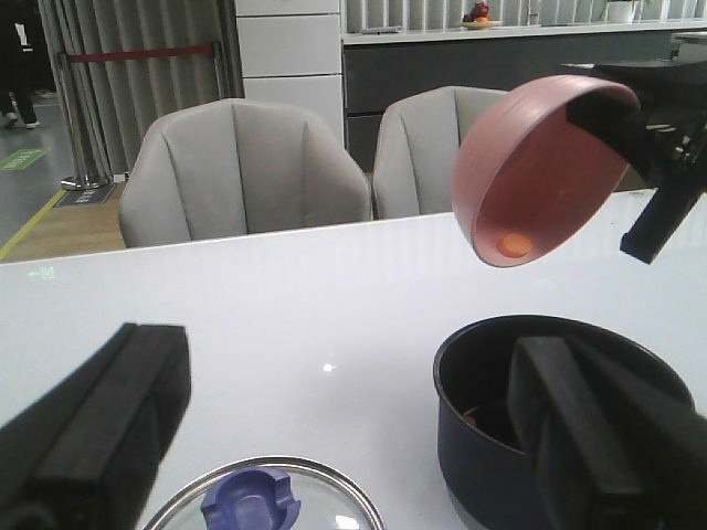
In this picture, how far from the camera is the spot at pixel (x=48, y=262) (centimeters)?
Close to 81.4 cm.

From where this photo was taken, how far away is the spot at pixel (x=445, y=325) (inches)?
About 24.6 in from the camera.

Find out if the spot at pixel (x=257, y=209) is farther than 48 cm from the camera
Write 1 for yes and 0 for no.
1

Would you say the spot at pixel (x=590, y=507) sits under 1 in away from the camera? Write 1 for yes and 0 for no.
0

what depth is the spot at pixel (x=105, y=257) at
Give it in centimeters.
Estimated at 82.3 cm.

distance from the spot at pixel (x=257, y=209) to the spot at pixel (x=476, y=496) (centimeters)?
I get 89.1 cm.

